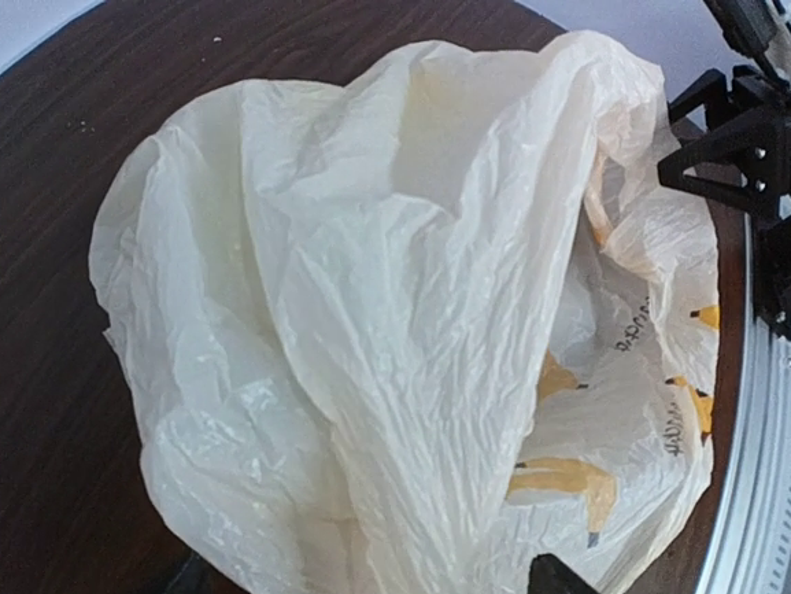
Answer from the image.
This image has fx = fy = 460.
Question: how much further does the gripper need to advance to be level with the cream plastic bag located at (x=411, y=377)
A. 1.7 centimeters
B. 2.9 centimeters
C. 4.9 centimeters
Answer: B

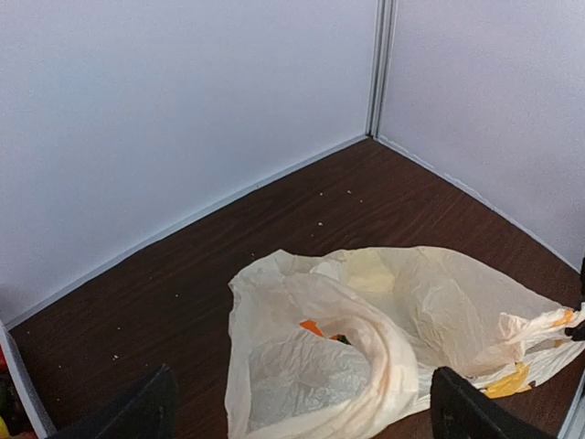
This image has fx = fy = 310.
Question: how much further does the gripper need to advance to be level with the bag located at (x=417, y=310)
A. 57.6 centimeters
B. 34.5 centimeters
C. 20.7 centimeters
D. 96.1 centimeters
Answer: C

